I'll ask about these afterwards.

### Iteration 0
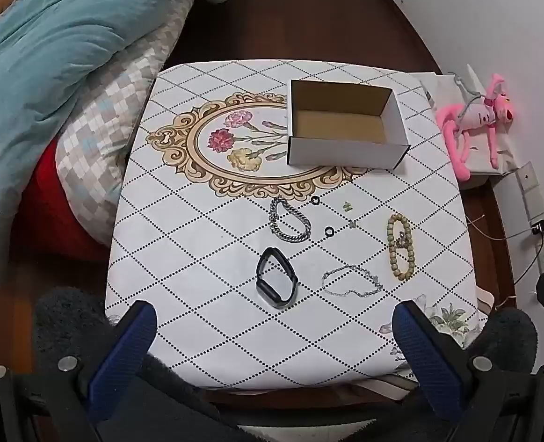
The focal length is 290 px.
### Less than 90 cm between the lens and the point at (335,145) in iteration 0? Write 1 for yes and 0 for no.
1

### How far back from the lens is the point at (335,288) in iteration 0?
37.1 cm


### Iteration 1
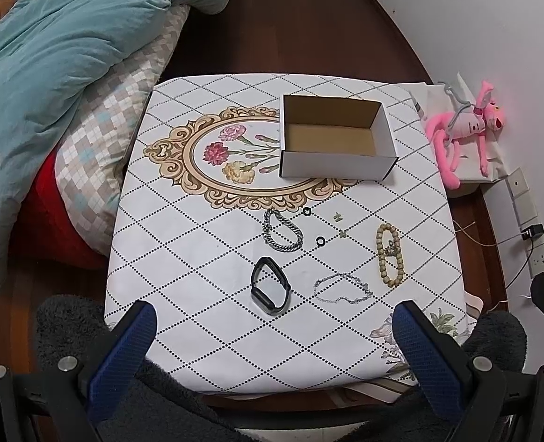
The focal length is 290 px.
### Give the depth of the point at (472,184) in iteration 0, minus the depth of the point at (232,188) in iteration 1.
37.4 cm

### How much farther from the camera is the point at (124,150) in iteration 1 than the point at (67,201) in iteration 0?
6.6 cm


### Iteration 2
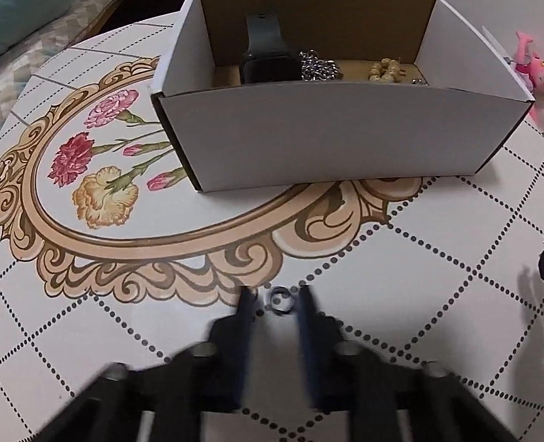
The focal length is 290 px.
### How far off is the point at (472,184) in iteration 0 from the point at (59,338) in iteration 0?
115.3 cm

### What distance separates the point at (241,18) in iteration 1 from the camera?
138.4 cm

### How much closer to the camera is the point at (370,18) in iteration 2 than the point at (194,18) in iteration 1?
122.9 cm

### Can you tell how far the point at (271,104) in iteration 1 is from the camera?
52.0 cm

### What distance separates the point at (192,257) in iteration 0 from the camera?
38.5 cm

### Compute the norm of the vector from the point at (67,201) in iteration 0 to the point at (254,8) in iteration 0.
152.3 cm

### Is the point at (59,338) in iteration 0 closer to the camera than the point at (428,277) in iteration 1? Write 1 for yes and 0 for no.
1

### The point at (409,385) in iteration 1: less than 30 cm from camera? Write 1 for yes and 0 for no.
0

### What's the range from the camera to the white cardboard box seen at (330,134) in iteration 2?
11.8 cm

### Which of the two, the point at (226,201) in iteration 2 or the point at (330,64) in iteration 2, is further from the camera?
The point at (330,64) in iteration 2

